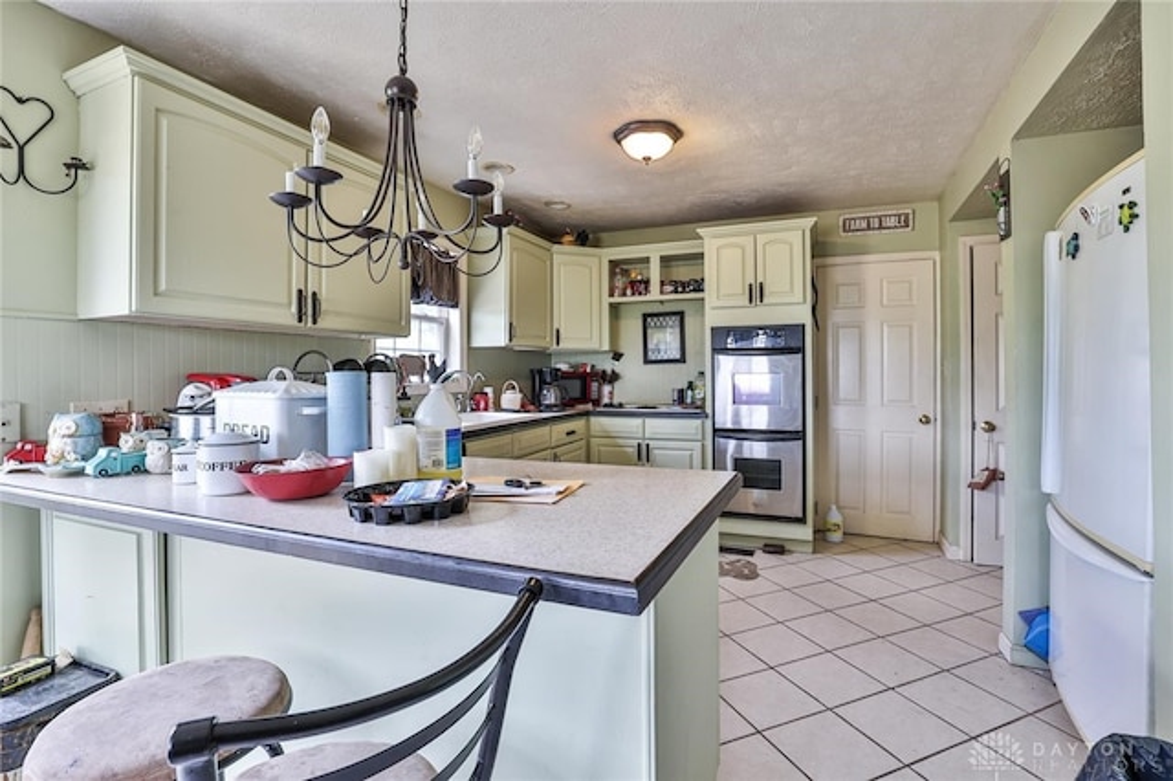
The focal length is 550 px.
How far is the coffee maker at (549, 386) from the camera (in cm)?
436.3
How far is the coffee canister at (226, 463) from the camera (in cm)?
126.8
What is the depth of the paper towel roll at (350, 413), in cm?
145.2
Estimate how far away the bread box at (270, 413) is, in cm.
147.1
